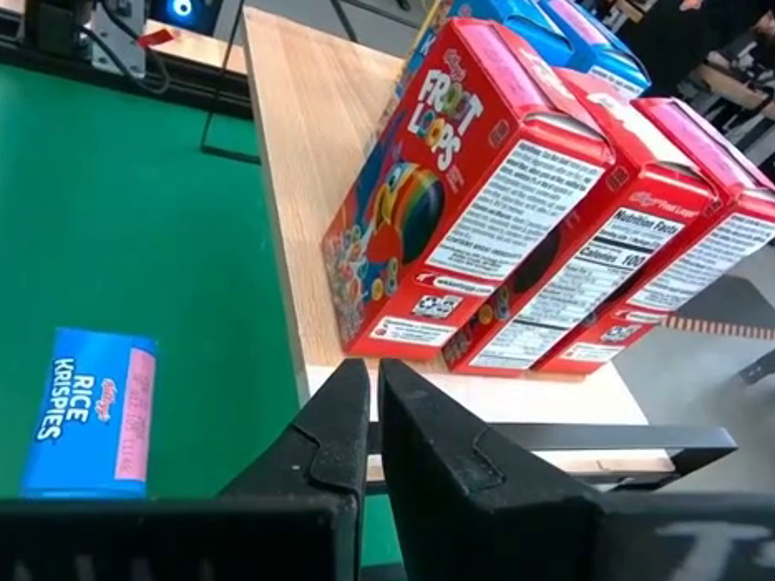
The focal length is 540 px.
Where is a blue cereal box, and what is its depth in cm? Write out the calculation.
Pixel: (90, 445)
Endpoints: (40, 412), (150, 421)
Apparent size = sqrt((150 - 40)**2 + (421 - 412)**2) = 110 px
True size ~ 3.8 cm
Depth = focal length * true size / apparent size = 540 * 3.8 / 110 = 18.7 cm
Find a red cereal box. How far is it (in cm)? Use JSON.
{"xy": [488, 158], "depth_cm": 16.6}
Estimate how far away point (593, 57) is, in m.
0.265
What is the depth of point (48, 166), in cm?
44.1
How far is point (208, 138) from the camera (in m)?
0.555
